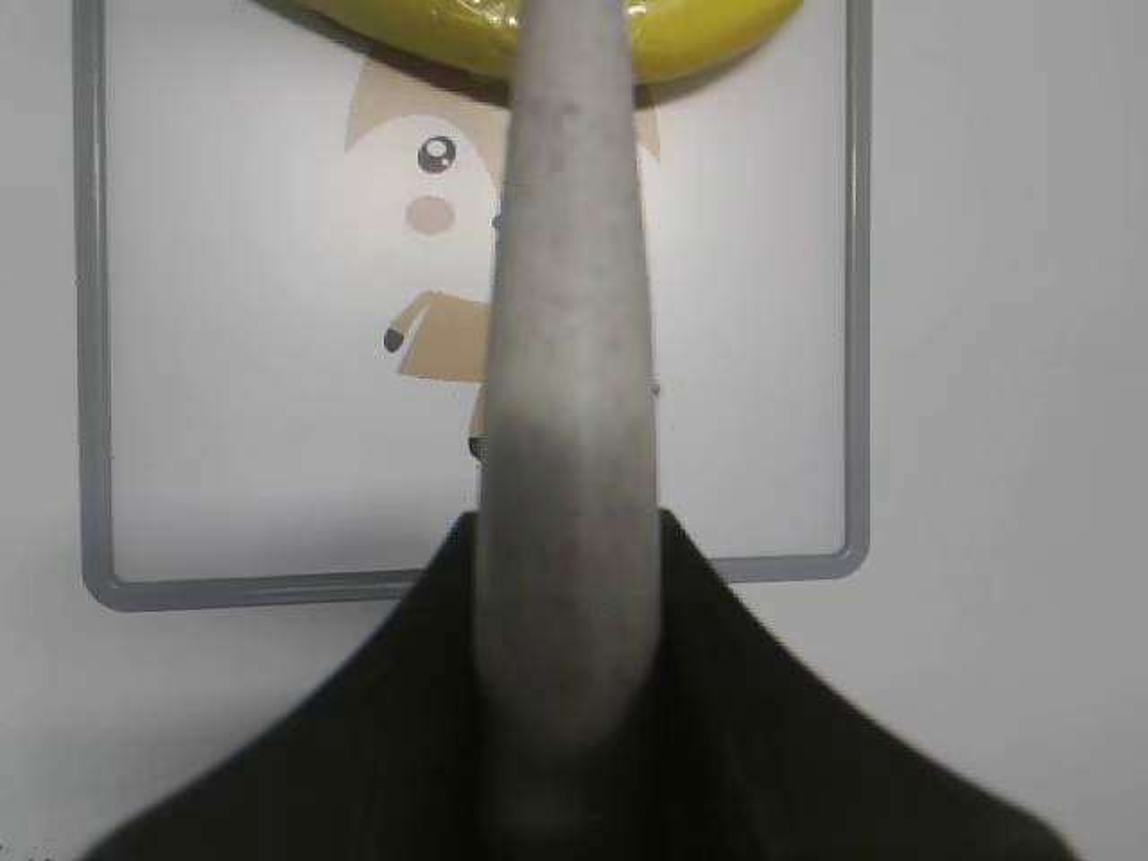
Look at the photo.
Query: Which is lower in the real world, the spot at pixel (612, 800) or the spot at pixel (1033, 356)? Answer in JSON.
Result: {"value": "spot at pixel (1033, 356)"}
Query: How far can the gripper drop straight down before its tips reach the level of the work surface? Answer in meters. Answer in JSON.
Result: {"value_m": 0.139}
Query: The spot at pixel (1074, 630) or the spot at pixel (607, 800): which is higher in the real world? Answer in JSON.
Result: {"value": "spot at pixel (607, 800)"}
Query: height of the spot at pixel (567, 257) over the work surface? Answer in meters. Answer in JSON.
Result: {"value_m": 0.172}
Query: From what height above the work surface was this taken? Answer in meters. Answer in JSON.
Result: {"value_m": 0.258}
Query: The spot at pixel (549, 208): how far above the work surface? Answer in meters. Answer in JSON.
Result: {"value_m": 0.170}
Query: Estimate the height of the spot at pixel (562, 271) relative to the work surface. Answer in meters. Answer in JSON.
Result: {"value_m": 0.172}
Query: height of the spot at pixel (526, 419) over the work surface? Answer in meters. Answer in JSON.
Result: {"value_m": 0.174}
